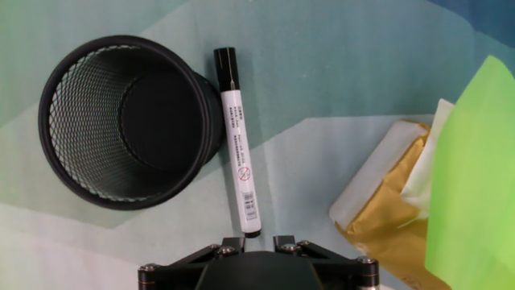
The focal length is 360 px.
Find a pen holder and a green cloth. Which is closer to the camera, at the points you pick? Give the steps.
Pen holder: pixel (131, 113), depth ≈ 27.9 cm
Green cloth: pixel (471, 234), depth ≈ 21.3 cm
Compare the depths: 21.3 < 27.9
Closer: green cloth
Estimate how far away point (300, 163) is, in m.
0.286
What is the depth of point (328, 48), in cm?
27.7
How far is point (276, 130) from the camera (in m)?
0.284
